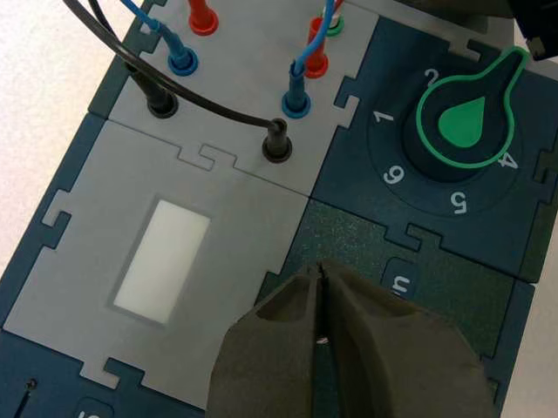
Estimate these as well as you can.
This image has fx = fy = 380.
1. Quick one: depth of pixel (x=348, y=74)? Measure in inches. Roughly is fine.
7 in
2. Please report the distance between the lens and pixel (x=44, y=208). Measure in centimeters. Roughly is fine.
17 cm
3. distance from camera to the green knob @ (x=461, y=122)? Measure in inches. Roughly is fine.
6 in
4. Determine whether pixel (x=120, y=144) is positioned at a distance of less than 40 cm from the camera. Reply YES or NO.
YES
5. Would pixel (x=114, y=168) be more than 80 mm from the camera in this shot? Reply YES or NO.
YES
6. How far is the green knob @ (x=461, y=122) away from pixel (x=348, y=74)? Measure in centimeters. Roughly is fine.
6 cm
